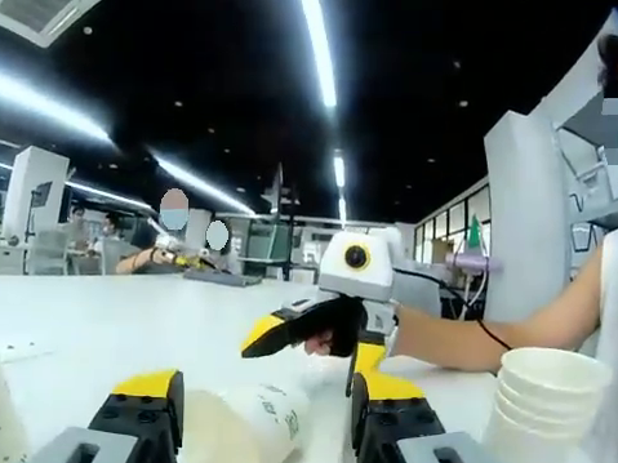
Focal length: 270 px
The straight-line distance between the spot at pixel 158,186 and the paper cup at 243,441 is 5.7 m.
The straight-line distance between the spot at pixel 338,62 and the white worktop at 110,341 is 2.7 m.
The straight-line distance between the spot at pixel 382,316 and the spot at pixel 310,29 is 2.1 m.
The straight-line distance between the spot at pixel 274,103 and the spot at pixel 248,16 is 1.3 m.
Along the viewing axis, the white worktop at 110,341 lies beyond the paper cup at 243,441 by 0.2 m.
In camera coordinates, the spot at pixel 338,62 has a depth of 2.2 m.
